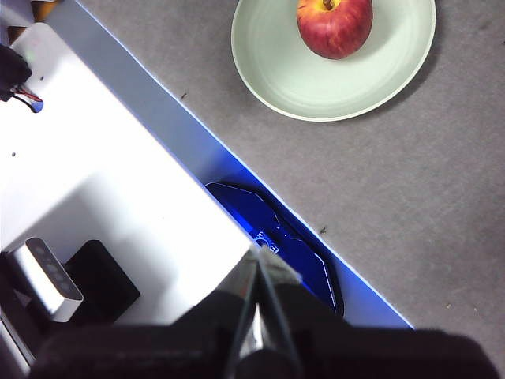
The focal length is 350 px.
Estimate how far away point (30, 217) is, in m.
0.437
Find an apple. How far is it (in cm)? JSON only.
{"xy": [335, 26], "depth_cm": 31.2}
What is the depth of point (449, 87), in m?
0.345
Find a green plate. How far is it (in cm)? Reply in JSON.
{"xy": [316, 88], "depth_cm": 37.4}
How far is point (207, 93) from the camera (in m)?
0.406
